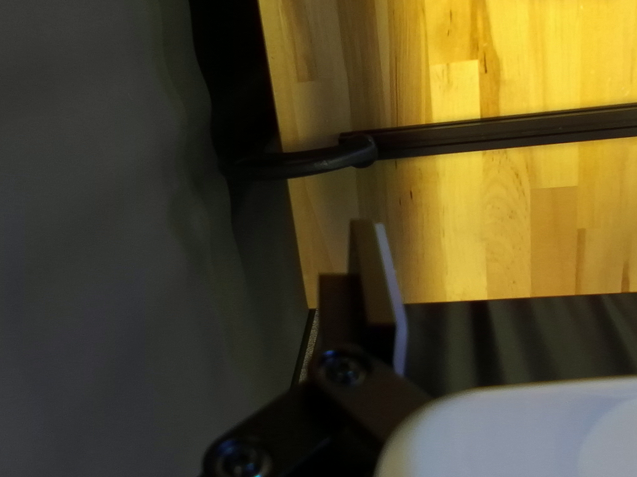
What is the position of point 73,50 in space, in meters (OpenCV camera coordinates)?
(-0.158, -0.121, 0.418)

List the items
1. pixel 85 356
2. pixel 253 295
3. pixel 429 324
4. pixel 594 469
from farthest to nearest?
pixel 253 295 → pixel 429 324 → pixel 85 356 → pixel 594 469

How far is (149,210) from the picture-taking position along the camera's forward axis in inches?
19.58

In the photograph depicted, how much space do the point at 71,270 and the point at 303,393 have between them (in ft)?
1.083

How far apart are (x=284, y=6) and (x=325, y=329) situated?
408mm

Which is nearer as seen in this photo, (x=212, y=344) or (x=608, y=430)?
(x=608, y=430)

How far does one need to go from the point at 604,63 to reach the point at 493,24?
83 mm

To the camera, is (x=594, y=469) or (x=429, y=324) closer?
(x=594, y=469)

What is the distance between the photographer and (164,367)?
49.7 cm

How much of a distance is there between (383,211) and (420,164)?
50 millimetres

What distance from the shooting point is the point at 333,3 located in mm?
475

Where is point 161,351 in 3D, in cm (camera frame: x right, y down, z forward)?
(-12.1, 8.8, 49.7)

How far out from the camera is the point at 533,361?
580mm

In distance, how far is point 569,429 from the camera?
0.073m

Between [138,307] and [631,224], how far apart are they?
0.384 meters

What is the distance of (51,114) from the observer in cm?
39.0

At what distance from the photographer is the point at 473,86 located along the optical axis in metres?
0.486

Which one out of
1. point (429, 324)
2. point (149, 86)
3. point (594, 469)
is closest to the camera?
point (594, 469)

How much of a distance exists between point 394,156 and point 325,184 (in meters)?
0.063

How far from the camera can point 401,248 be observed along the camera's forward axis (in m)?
0.551

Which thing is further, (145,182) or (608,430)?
(145,182)

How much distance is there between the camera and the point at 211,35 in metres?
0.596

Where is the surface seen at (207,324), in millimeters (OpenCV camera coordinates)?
(-100, 78, 580)
